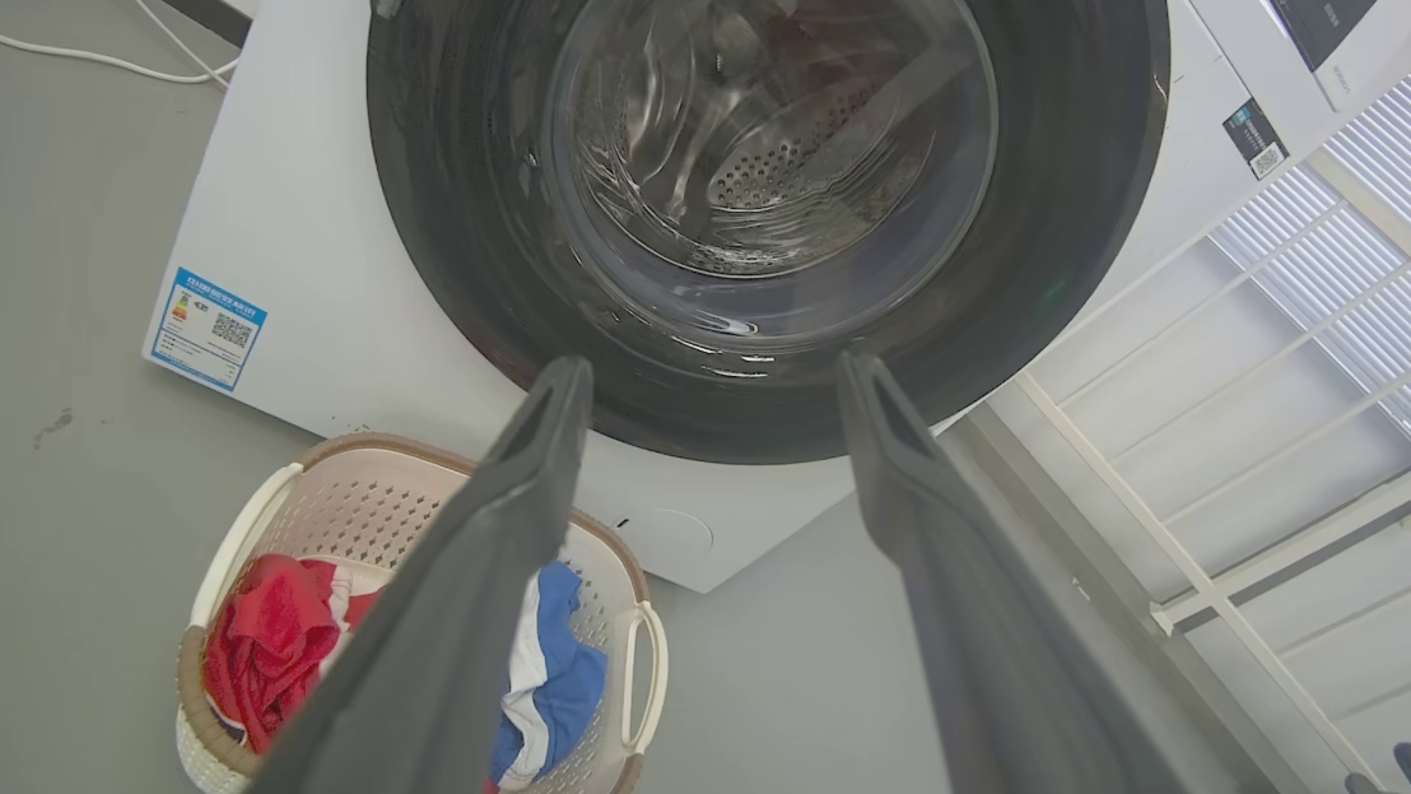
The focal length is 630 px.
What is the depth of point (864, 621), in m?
0.956
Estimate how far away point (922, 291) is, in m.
0.473
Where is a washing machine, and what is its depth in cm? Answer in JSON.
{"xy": [697, 139], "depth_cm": 46.3}
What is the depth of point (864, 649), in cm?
91.2
